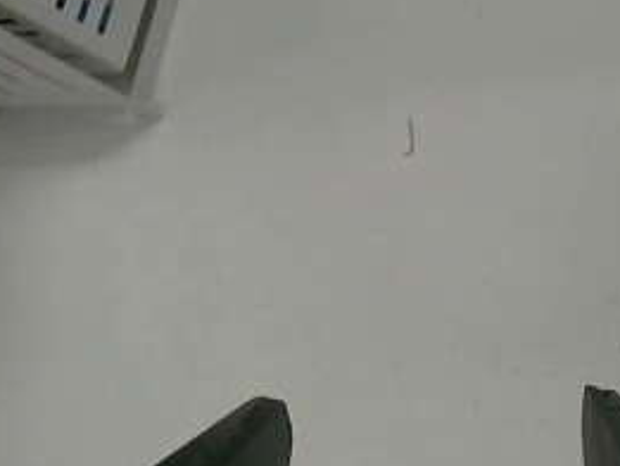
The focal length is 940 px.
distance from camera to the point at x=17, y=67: 20.8 inches
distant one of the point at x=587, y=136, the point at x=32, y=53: The point at x=32, y=53
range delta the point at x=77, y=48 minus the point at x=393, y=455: 5.0 inches
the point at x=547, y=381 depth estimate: 13.9 inches
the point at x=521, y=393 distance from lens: 14.2 inches
